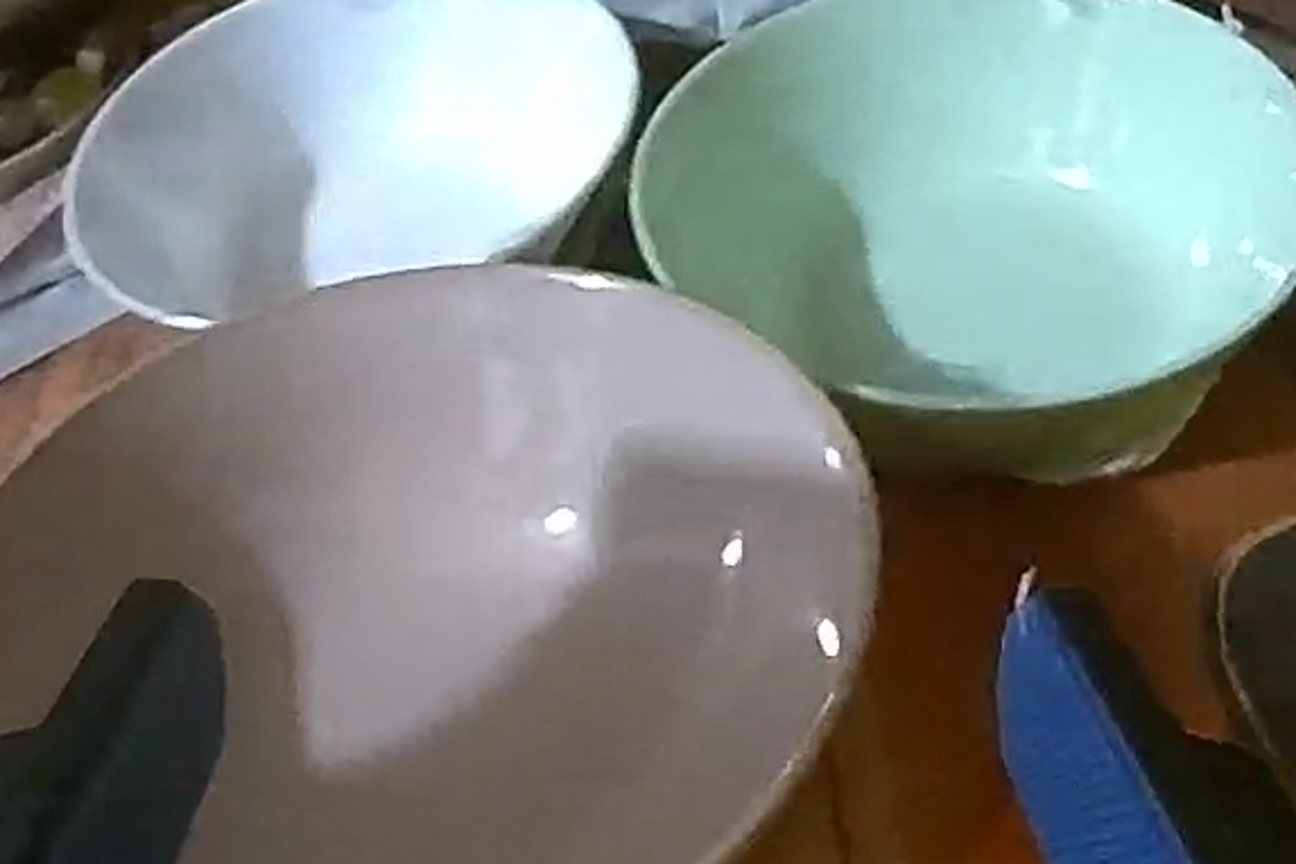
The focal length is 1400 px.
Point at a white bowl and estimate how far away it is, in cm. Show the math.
Location: (349, 123)
Edges: (62, 188), (639, 72)
Span in pixels = √((639 − 62)² + (188 − 72)²) = 589 px
Physical span ≈ 14.8 cm
Depth = focal length × physical span ÷ span in pixels = 1400 × 14.8 ÷ 589 = 35.2 cm
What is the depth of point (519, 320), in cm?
26.5
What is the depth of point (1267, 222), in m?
0.264
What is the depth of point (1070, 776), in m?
0.095
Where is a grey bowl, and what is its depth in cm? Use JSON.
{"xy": [415, 602], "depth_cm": 26.6}
